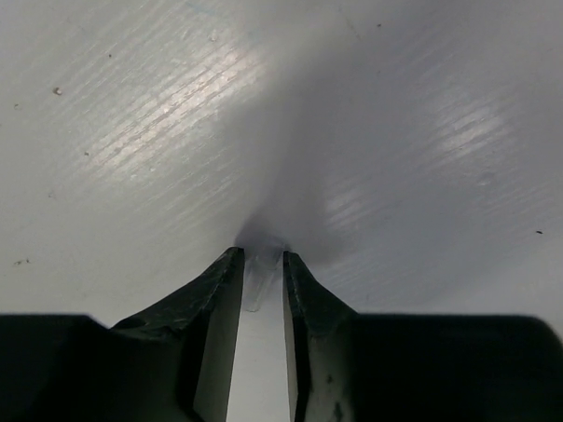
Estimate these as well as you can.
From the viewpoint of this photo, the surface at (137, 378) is 2.0 inches away.
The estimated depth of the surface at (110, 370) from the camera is 1.7 inches.
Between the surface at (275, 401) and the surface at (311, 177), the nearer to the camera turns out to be the surface at (311, 177).
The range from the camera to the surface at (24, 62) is 4.8 inches.
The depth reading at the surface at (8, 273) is 6.1 inches.
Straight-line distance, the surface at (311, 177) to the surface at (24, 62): 4.1 inches.
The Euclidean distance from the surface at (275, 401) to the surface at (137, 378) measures 6.2 inches.
